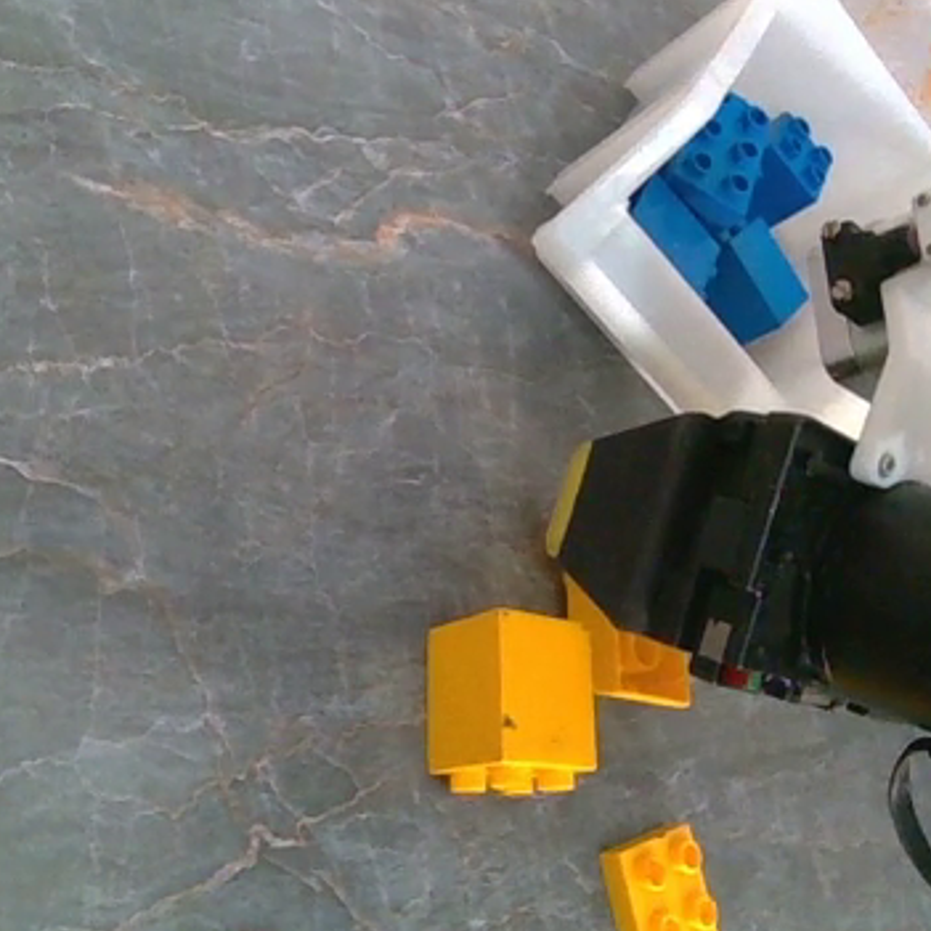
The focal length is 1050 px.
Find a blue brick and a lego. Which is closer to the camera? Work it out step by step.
Blue brick: pixel (757, 293), depth ≈ 39.1 cm
Lego: pixel (656, 889), depth ≈ 29.6 cm
Comparison: 29.6 < 39.1
Closer: lego
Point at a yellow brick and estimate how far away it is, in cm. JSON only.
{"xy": [637, 667], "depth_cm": 30.3}
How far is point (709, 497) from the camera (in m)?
0.269
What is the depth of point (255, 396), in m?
0.277
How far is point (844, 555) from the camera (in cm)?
24.0
